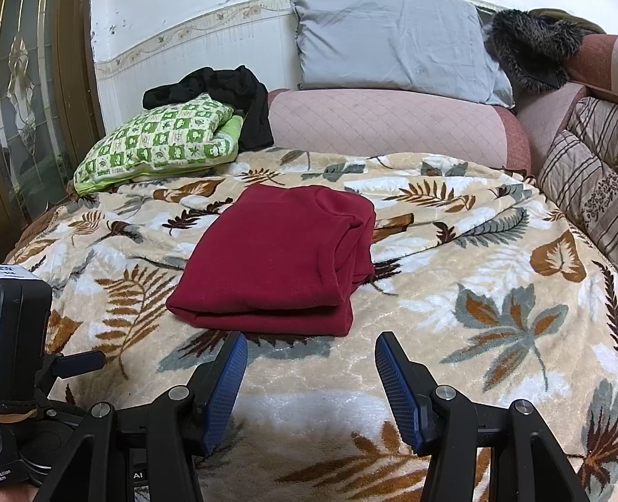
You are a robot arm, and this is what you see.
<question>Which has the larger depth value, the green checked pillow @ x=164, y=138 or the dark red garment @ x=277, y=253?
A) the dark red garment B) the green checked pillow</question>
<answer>B</answer>
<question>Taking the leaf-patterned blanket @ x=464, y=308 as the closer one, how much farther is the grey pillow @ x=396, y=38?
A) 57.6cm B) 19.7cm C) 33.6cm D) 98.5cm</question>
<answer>C</answer>
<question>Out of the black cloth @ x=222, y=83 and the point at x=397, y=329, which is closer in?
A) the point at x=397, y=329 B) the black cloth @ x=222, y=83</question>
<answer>A</answer>
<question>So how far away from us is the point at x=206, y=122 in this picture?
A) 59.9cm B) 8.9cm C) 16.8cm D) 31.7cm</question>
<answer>A</answer>
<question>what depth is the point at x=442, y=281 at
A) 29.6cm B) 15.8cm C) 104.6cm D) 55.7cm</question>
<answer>A</answer>
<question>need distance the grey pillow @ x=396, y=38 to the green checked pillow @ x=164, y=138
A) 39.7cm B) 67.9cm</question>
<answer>B</answer>
